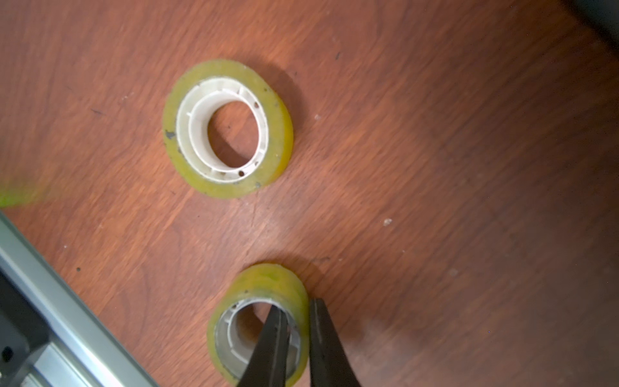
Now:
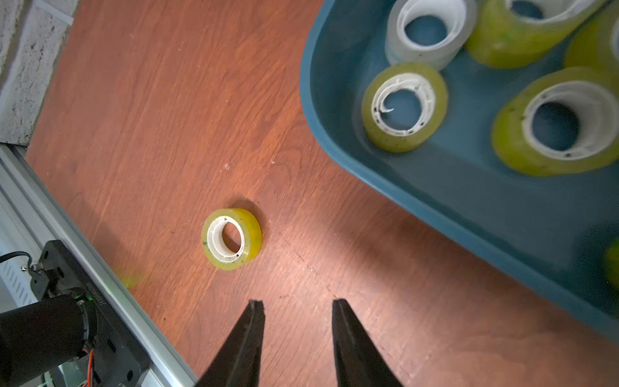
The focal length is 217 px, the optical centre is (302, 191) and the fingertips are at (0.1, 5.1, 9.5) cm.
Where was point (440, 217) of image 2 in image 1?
out of view
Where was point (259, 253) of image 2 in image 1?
[283, 176]
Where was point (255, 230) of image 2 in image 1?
[287, 128]
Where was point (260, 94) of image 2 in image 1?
out of view
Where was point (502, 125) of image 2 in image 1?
out of view
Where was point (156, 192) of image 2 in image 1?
[60, 20]
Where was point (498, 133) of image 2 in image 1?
out of view
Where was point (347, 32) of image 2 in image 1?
out of view
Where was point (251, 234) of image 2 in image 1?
[282, 130]
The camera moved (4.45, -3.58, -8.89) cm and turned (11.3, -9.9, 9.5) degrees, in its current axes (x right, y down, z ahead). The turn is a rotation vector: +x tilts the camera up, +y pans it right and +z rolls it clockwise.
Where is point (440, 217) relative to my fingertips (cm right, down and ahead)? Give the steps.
In image 1: out of view, so can't triangulate
Estimated depth ≈ 8.5 cm
Right of the camera = (x − centre x) × depth ÷ focal length = (440 − 302) × 8.5 ÷ 217 = 5.4 cm
Down from the camera = (y − centre y) × depth ÷ focal length = (217 − 191) × 8.5 ÷ 217 = 1.0 cm
From the fingertips = (right, down, depth) − fingertips = (5.4, 1.0, 8.5) − (0.1, 5.1, 9.5) = (5.3, -4.1, -1.0) cm
Between the fingers? no
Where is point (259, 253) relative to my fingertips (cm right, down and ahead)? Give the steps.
In image 1: (283, 176)
Lens distortion: small
With the camera's turn undone = (283, 176) rotated by (-11.3, 9.9, -9.5) degrees = (322, 219)
Parallax in x = 322 − 259 = 63 px
Pixels from centre = 322 − 302 = 20 px
Depth = (focal length × move right − pixels from centre × move ahead) ÷ parallax = (217 × 4.45 − 20 × (-8.89)) ÷ 63 = (965.65 − (-177.8)) ÷ 63 = 1143.45 ÷ 63 = 18.2 cm
Right of the camera ≈ -3.5 cm
Down from the camera ≈ 4.8 cm
From the fingertips = (right, down, depth) − fingertips = (-3.5, 4.8, 18.2) − (0.1, 5.1, 9.5) = (-3.6, -0.3, 8.7) cm
Between the fingers? no
